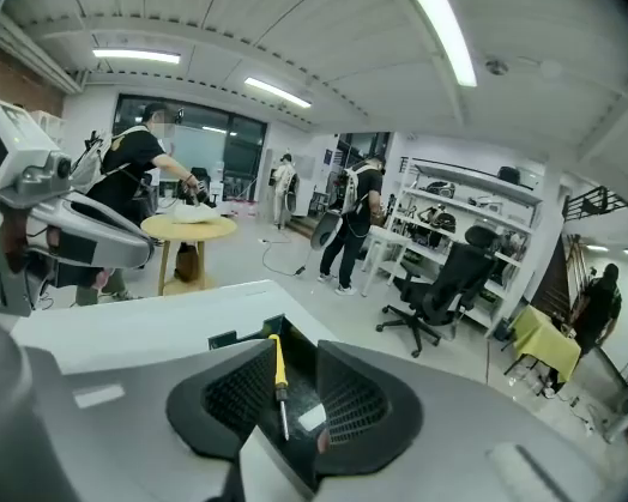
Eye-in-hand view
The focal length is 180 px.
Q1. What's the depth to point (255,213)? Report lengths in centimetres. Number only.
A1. 422.9

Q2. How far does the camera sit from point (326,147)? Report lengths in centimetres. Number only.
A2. 511.9

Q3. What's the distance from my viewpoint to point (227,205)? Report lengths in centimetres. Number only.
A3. 381.1

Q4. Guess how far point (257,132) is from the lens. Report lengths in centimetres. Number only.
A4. 409.9

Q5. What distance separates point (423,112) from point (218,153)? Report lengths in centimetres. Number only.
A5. 441.5

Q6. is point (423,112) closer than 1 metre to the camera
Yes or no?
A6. No.

